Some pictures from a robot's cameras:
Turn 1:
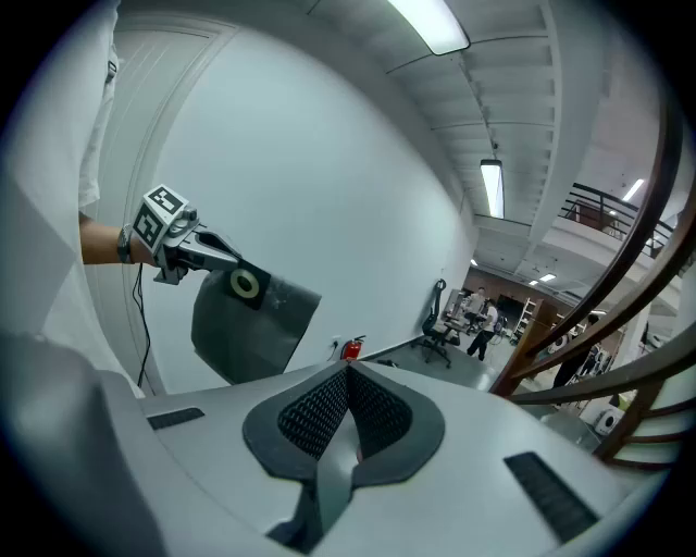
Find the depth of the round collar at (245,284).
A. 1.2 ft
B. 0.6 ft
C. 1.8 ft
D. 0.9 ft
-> D
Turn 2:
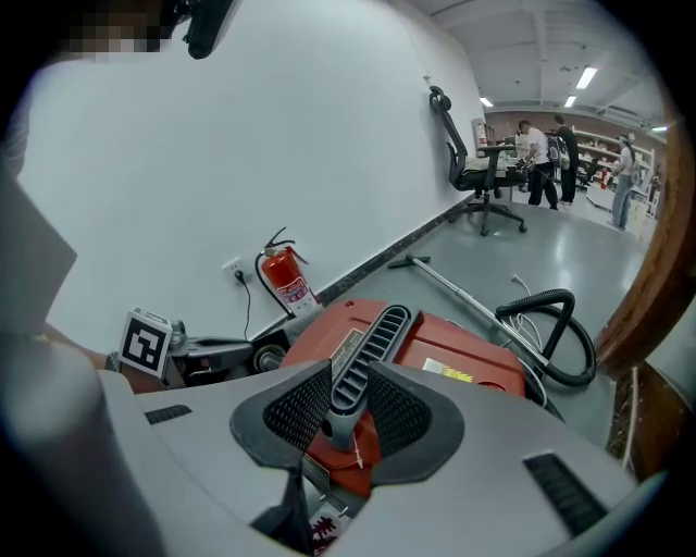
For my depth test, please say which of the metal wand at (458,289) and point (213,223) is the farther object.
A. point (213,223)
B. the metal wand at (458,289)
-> B
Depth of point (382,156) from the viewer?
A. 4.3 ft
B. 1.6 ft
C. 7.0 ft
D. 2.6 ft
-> D
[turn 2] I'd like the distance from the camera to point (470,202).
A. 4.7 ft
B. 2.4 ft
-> A
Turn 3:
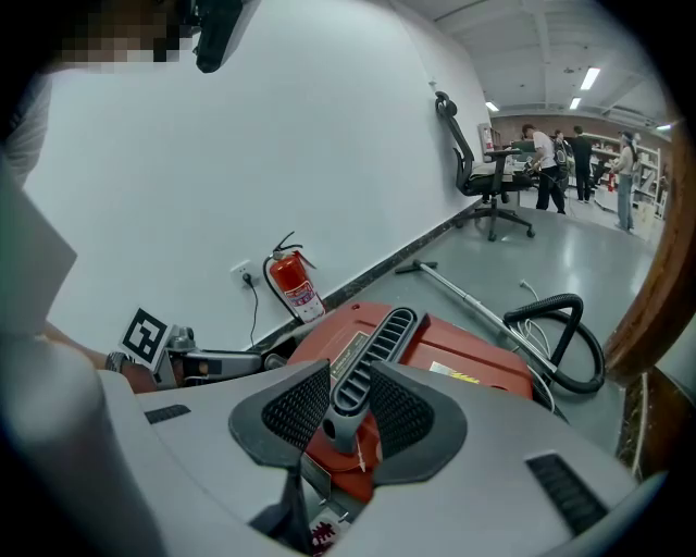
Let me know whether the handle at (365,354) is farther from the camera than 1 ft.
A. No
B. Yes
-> A
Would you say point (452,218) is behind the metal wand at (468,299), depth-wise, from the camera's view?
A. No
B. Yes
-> B
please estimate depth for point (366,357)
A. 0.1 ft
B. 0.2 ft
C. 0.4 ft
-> C
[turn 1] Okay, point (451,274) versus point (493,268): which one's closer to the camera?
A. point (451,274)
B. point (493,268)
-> A
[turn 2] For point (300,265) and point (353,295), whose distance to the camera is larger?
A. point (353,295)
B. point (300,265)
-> A
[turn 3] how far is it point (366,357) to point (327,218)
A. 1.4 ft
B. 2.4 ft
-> B
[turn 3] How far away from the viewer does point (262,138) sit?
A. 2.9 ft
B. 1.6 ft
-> B
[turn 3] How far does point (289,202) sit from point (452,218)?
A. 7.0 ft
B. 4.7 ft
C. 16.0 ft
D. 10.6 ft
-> B
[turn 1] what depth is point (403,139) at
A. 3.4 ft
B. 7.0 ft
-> A
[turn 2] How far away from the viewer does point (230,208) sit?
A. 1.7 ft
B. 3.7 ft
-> A
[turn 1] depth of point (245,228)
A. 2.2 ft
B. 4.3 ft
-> A
